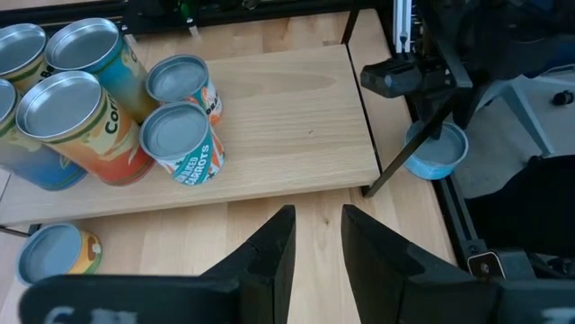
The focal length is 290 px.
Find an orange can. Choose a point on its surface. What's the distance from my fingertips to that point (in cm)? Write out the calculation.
Where the fingertips would meet: at (317, 216), depth: about 11.0 cm
Orange can: at (70, 115), depth: about 23.2 cm
Forward = object depth - fingertip depth = 23.2 - 11.0 = 12.2 cm
Right of the fingertips: about -18.7 cm
Down from the fingertips: about -5.9 cm
Total distance = sqrt(forward^2 + right^2 + down^2) = sqrt(12.2^2 + (-18.7)^2 + (-5.9)^2) = 23.1 cm
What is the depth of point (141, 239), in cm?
32.6
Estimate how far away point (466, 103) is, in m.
0.311
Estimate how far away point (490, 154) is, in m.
1.214
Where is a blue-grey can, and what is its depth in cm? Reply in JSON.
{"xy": [30, 160], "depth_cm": 26.3}
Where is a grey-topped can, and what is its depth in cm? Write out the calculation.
Pixel: (178, 81)
Edges: (153, 68), (219, 97)
Size in pixels = sqrt((219 - 153)^2 + (97 - 68)^2) = 72 px
Actual size: about 7.4 cm
Depth = focal length * actual size / size in pixels = 290 * 7.4 / 72 = 29.8 cm
